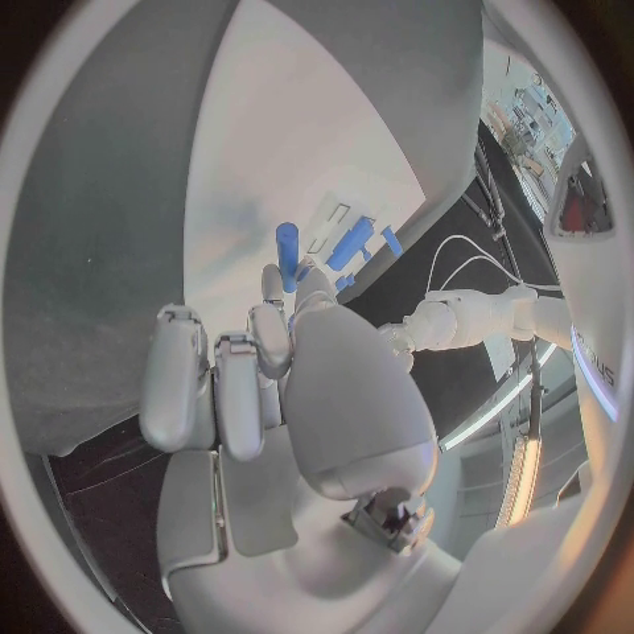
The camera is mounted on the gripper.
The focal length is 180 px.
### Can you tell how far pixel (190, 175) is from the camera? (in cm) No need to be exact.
6

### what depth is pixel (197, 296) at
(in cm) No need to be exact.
14

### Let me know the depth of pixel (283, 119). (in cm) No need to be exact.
7

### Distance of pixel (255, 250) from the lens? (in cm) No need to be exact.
14

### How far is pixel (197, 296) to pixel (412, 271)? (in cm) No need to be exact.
79

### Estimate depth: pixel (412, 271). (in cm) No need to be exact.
69

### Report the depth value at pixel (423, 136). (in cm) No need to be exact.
13

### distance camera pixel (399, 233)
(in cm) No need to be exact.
38

